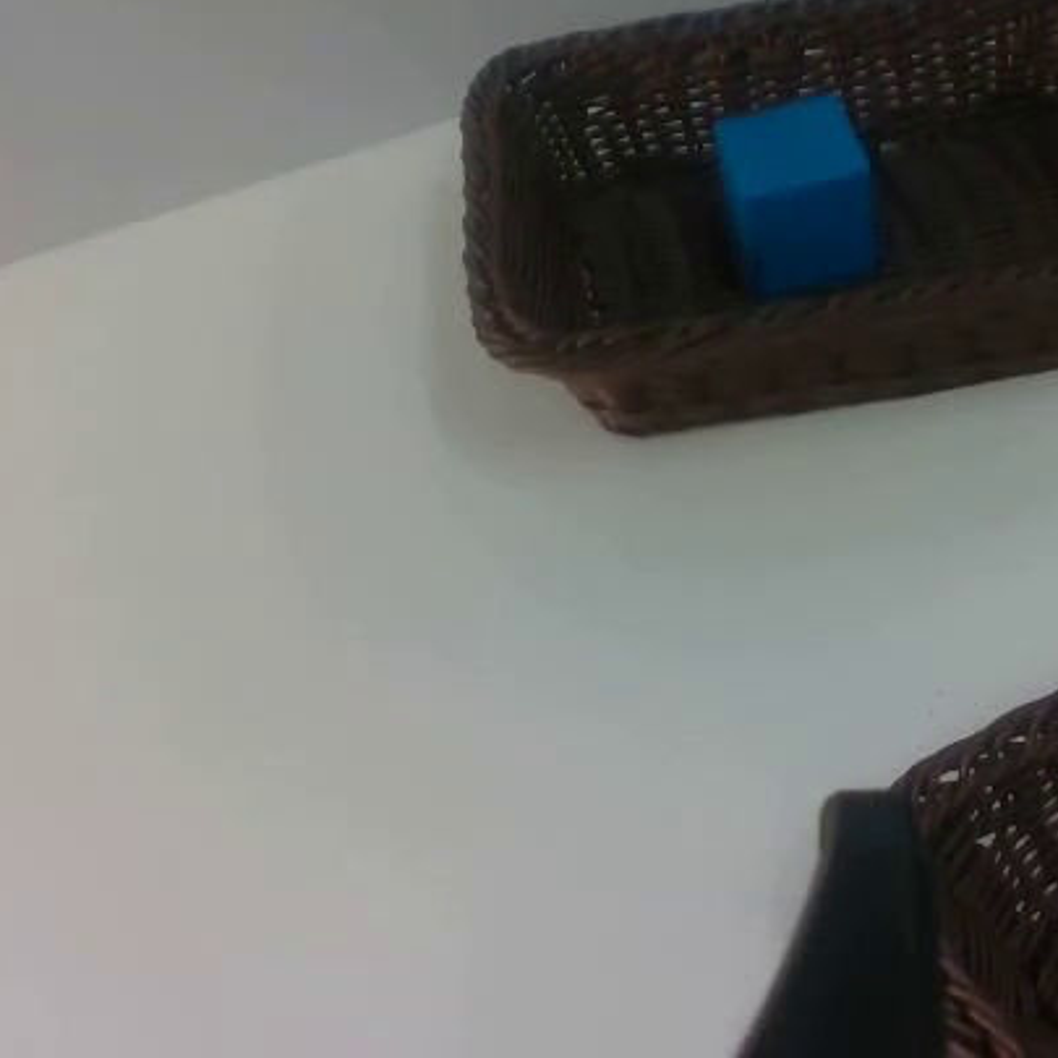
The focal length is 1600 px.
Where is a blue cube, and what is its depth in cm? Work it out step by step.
Pixel: (790, 158)
Edge pixels: (731, 211), (871, 182)
Apparent size = √((871 − 731)² + (211 − 182)²) = 143 px
Real size ≈ 5.3 cm
Distance = focal length × real size ÷ apparent size = 1600 × 5.3 ÷ 143 = 59.3 cm
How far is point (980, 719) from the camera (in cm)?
50.5
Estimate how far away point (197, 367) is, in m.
0.65
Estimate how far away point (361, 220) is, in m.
0.71
